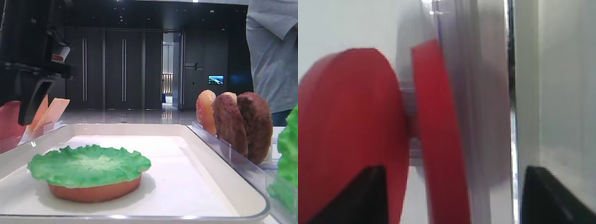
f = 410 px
depth of point [339, 151] - 11.5 centimetres
straight-line distance the tomato slices at [433, 180] to point [570, 177] - 9.1 centimetres
depth to point [375, 67] - 13.7 centimetres
depth of the tomato slices at [433, 180] - 10.0 centimetres
point [460, 113] depth (from camera) - 17.0 centimetres
depth to point [333, 83] - 11.2 centimetres
point [570, 177] distance from lens - 17.2 centimetres
point [359, 195] depth value - 9.8 centimetres
